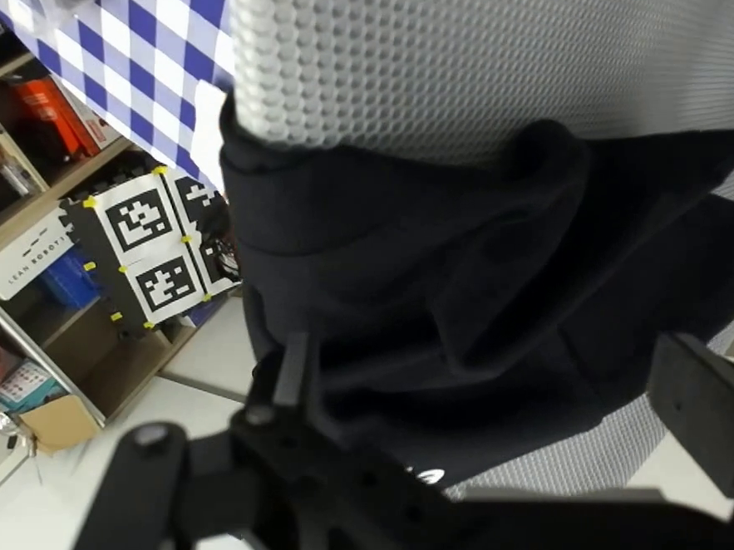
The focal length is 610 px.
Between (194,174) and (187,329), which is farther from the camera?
(187,329)

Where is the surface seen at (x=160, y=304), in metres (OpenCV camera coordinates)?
(-0.721, 0.103, 2.124)

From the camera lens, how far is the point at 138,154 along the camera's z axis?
6.794 feet

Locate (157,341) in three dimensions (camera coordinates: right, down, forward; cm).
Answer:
(-76.3, 24.4, 221.9)

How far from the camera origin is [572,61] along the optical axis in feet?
0.706

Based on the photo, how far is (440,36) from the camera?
16.1 cm

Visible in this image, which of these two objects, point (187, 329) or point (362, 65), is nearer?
point (362, 65)

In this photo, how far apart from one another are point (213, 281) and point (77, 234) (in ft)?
1.691

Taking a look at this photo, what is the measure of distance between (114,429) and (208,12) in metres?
1.700

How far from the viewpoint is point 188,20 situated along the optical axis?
2.185ft

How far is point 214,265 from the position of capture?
2.186 meters

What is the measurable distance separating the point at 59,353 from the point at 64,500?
462 mm

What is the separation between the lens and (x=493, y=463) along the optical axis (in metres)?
0.238

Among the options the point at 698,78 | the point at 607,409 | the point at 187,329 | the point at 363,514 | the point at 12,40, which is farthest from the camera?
the point at 187,329

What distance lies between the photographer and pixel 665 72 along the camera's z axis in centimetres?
28.2

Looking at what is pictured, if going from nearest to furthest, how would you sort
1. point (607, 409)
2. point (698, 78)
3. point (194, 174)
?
point (607, 409), point (698, 78), point (194, 174)

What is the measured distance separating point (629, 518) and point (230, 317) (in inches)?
87.68

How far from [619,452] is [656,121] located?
22.1 cm

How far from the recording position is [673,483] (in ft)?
3.985

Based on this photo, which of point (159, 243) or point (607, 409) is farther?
point (159, 243)

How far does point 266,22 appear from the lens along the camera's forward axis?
132 millimetres

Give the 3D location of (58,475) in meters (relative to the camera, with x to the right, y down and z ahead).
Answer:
(-0.985, 0.642, 1.941)

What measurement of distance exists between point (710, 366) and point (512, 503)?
0.070 meters
